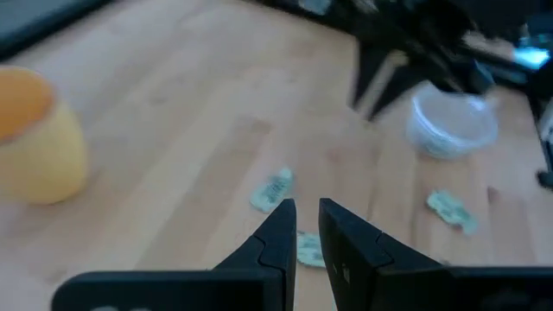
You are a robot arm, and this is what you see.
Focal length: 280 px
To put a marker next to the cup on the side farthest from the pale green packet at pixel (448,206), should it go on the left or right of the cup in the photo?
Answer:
Left.
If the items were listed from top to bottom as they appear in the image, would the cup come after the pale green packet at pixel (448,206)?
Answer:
No.
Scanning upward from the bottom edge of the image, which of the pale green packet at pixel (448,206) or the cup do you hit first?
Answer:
The pale green packet.
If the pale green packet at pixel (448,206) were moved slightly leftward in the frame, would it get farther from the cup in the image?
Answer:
No.
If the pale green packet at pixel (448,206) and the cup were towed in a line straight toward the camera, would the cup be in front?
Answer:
Yes.
